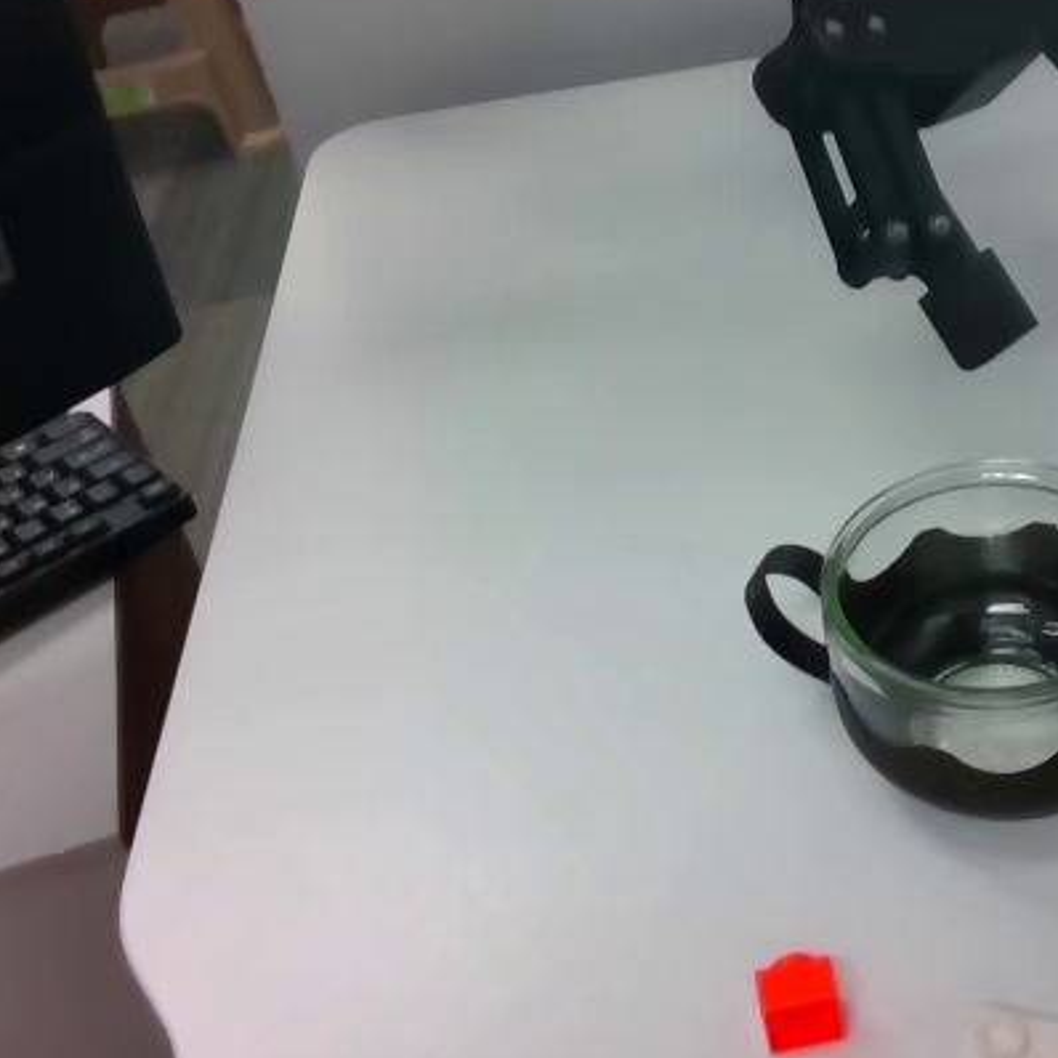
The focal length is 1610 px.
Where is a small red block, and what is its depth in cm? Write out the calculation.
Position in the image: (801, 1003)
Edge pixels: (790, 955), (809, 1043)
Apparent size = √((809 - 790)² + (1043 - 955)²) = 90 px
Actual size ≈ 1.8 cm
Distance from the camera = focal length × actual size / apparent size = 1610 × 1.8 / 90 = 32.2 cm
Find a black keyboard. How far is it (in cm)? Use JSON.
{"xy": [14, 535], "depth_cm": 76.9}
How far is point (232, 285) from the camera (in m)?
1.958
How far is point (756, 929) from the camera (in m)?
0.341
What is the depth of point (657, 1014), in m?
0.328
